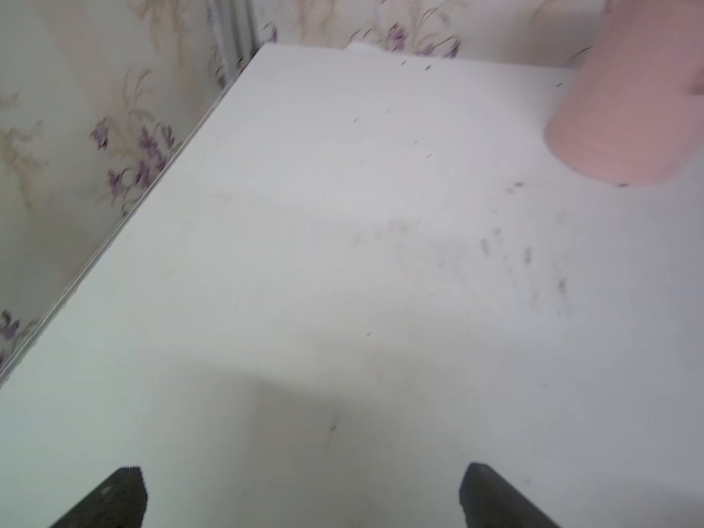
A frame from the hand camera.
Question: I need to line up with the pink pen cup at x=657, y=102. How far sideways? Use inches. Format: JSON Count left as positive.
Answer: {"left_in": -8.2}

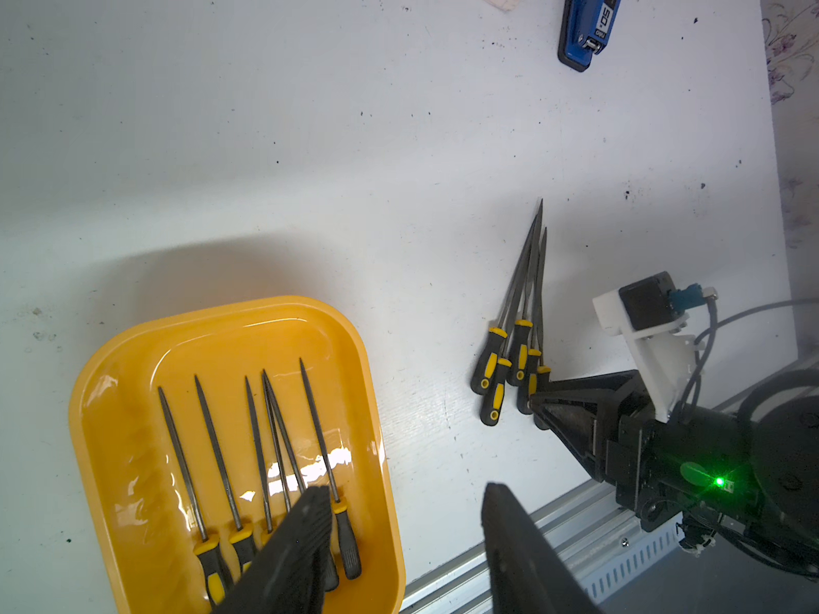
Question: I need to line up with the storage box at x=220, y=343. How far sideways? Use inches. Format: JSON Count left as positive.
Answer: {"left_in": 5.7}

